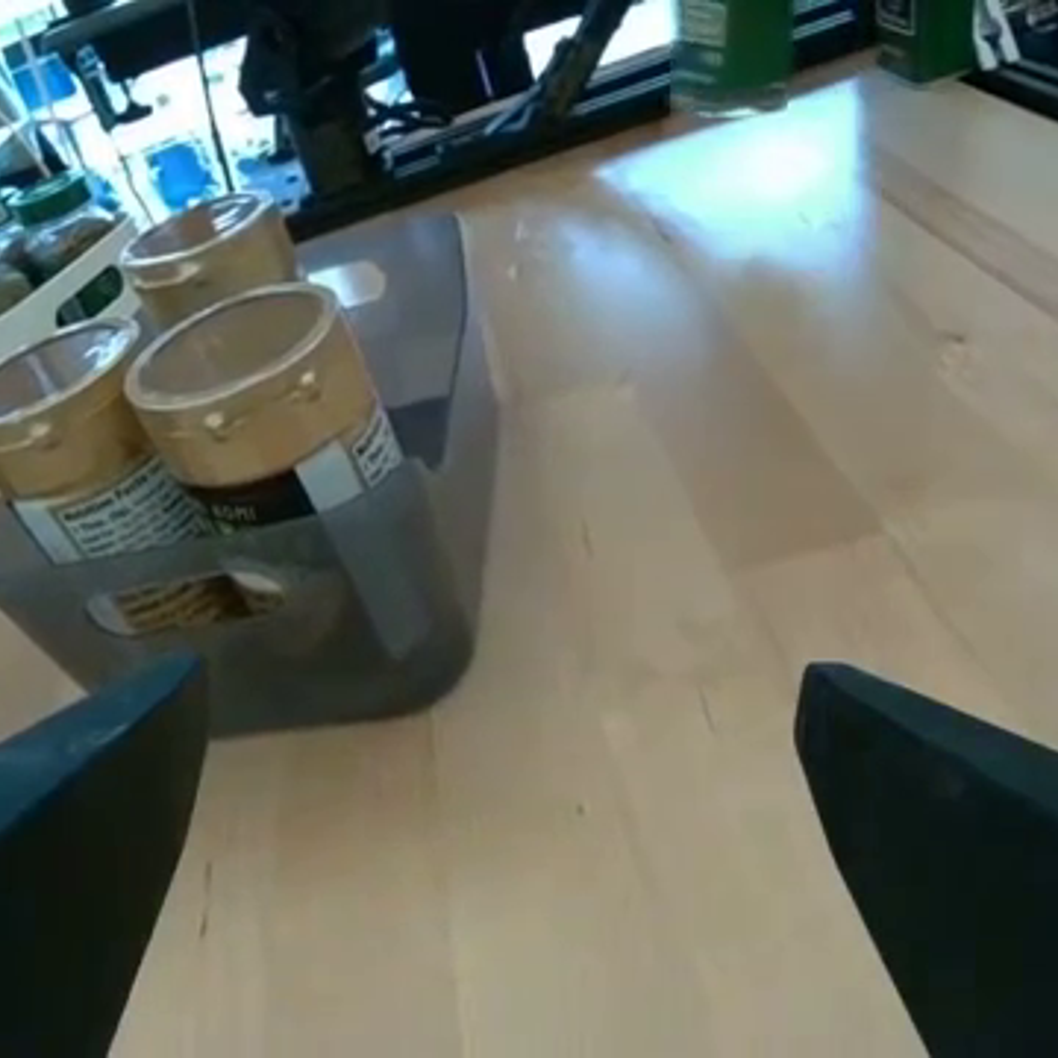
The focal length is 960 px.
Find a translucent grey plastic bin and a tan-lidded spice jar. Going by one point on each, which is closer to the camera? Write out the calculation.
Translucent grey plastic bin: at (357, 656), depth ≈ 26.4 cm
Tan-lidded spice jar: at (213, 254), depth ≈ 30.6 cm
Depths: 26.4 < 30.6
Answer: translucent grey plastic bin
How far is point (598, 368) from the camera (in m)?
0.392
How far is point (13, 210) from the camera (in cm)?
49.8
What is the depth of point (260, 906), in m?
0.242
